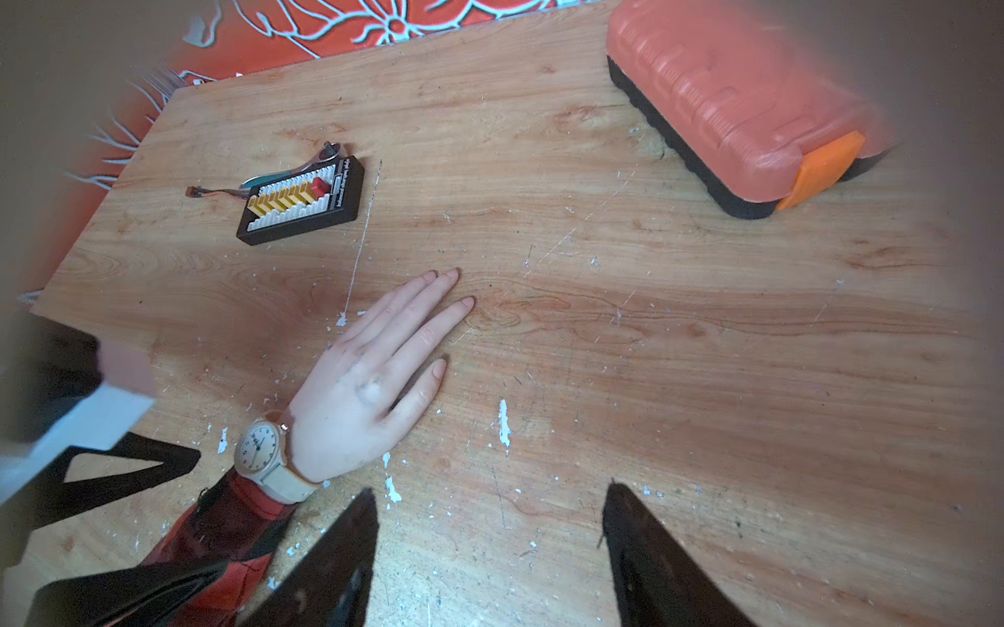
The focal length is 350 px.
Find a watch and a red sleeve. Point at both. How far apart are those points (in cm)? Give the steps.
Watch: at (259, 453), depth ~ 23.1 cm
Red sleeve: at (235, 523), depth ~ 22.2 cm
Difference in the image plane ~ 3.9 cm
Depth difference = 23.1 - 22.2 = 0.9 cm
Total distance = sqrt(difference in the image plane**2 + depth difference**2) = sqrt(3.9**2 + 0.9**2) = 4.0 cm
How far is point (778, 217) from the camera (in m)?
0.235
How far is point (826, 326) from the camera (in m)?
0.203
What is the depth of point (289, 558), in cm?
25.0
